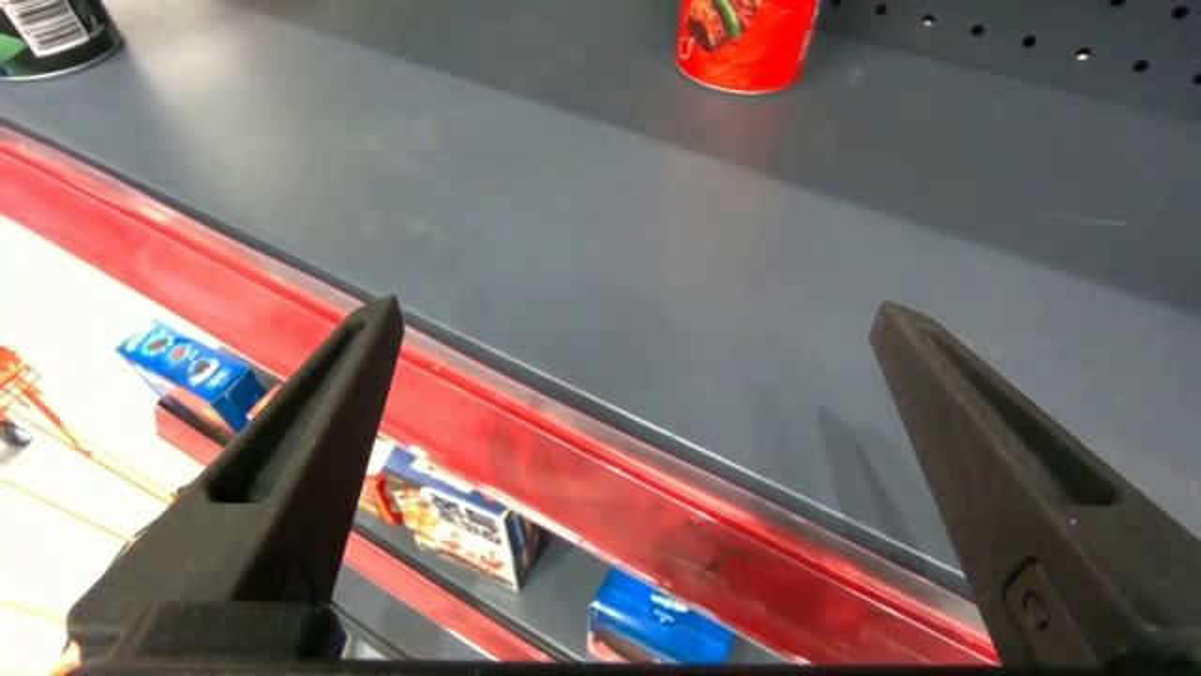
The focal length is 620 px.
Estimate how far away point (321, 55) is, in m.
0.289
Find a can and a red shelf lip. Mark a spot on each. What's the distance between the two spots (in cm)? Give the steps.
Can: at (740, 36), depth ≈ 27.5 cm
Red shelf lip: at (815, 599), depth ≈ 15.6 cm
Offset in the image plane ≈ 20.3 cm
Depth offset = 27.5 - 15.6 = 11.9 cm
Distance = sqrt(offset in the image plane^2 + depth offset^2) = sqrt(20.3^2 + 11.9^2) = 23.5 cm
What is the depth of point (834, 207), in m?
0.231
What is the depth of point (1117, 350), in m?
0.190
